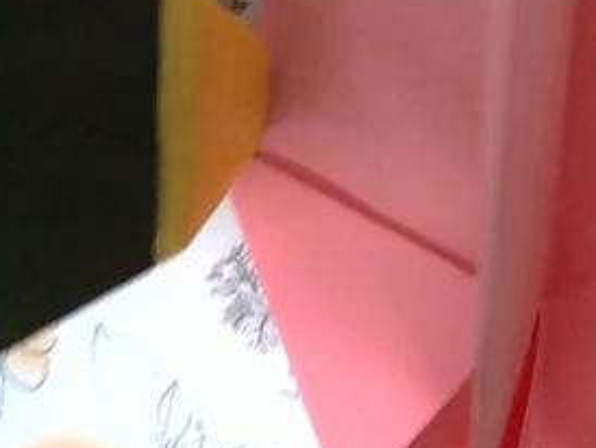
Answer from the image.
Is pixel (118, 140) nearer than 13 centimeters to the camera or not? yes
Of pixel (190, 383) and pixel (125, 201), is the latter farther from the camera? no
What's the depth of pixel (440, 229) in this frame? 12.8 centimeters
